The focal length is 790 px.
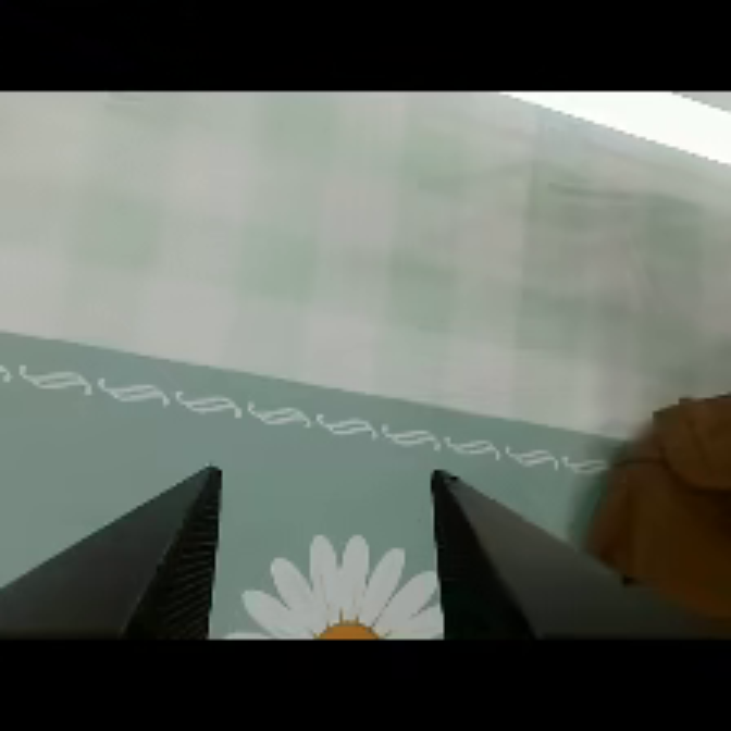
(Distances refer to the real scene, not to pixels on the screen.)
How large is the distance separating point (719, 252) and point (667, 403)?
106 millimetres

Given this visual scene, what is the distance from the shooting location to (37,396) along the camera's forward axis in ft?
1.144

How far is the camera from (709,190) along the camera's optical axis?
0.486 meters

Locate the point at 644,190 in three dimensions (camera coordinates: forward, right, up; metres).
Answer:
(0.471, 0.183, 0.113)

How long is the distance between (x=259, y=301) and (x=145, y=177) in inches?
3.22

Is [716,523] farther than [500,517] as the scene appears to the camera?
Yes

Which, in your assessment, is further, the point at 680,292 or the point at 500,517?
the point at 680,292

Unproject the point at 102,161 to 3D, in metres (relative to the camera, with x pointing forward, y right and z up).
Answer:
(0.378, -0.115, 0.105)

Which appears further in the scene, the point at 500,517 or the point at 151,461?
the point at 151,461

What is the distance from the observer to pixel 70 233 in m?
0.367

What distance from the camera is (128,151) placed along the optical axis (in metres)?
0.383

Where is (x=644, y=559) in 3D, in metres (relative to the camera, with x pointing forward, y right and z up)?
(0.397, 0.154, -0.092)

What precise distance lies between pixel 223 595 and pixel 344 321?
14.6 cm

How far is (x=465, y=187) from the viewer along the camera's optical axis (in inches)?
17.14

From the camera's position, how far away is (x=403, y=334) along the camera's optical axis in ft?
1.336

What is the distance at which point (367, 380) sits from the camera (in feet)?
1.301

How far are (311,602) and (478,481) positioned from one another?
10.6 centimetres

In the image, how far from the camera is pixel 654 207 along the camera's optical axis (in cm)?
47.1

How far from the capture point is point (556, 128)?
46.1 centimetres

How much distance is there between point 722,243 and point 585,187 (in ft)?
0.321

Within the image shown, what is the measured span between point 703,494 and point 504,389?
0.365ft
